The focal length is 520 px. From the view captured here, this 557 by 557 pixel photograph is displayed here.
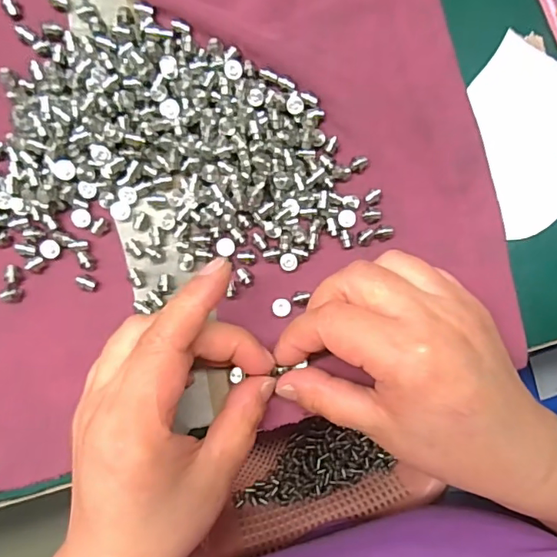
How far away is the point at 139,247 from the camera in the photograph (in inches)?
10.32

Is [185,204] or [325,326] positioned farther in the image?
[185,204]

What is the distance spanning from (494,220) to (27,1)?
0.24 metres

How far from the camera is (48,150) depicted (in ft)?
0.85

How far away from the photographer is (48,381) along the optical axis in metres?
0.26

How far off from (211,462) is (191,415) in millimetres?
39

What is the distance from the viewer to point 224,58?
0.876 ft

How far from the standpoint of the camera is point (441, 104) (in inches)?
10.32

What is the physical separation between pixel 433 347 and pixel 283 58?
160mm

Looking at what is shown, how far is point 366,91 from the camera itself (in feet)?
0.87

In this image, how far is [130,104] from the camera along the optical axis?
261mm

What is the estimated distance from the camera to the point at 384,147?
0.26 metres

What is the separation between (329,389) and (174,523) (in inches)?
3.34

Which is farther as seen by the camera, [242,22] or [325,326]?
[242,22]

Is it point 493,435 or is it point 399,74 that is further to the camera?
point 399,74

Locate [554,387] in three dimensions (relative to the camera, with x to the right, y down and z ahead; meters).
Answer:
(0.547, 0.216, 0.945)

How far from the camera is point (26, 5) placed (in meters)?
0.28

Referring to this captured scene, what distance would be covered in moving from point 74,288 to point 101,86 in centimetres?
9.3

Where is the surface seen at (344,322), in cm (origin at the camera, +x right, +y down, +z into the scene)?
(2.8, 1.9, 20.8)

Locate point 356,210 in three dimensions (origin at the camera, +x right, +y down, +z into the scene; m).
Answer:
(0.040, -0.032, 0.258)

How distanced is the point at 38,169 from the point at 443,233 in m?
0.19
